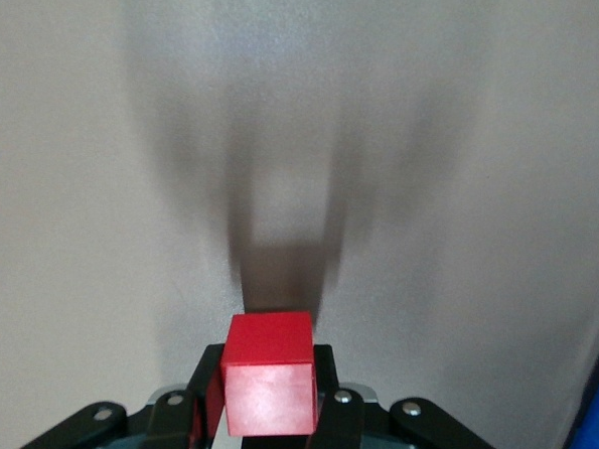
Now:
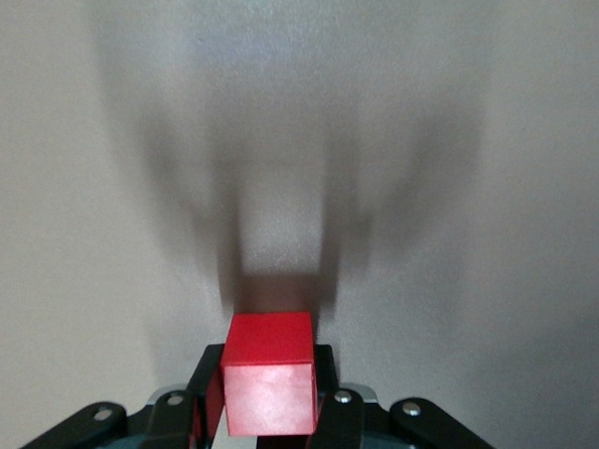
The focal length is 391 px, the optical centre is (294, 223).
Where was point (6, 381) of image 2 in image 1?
[11, 377]
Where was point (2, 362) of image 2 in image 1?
[9, 361]
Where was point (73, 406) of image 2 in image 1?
[73, 403]
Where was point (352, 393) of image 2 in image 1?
on the gripper
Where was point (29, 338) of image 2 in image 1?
[36, 339]
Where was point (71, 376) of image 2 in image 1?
[73, 375]
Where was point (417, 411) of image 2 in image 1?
on the gripper
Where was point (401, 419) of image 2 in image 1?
on the gripper
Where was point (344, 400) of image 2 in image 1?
on the gripper
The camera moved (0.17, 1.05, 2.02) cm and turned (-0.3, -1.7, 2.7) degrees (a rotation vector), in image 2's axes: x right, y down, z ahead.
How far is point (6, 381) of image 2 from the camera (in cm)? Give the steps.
Same point in image 1: (11, 377)
Lens distortion: small
Without the rotation = (11, 377) rotated by (0.3, 1.7, -2.7) degrees = (36, 384)
Disparity in x = 36 - 6 = 30 px
Pixels from centre = 36 - 294 = -258 px
Depth = (focal length · move right - pixels from centre · move ahead) / disparity = (391 · 0.17 - (-258) · 2.02) / 30 = (66.47 - (-521.16)) / 30 = 587.63 / 30 = 19.6 cm
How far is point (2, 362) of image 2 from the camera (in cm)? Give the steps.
Same point in image 1: (9, 361)
Lens distortion: small
Without the rotation = (9, 361) rotated by (0.3, 1.7, -2.7) degrees = (33, 369)
Disparity in x = 33 - 2 = 31 px
Pixels from centre = 33 - 294 = -261 px
Depth = (focal length · move right - pixels from centre · move ahead) / disparity = (391 · 0.17 - (-261) · 2.02) / 31 = (66.47 - (-527.22)) / 31 = 593.69 / 31 = 19.2 cm
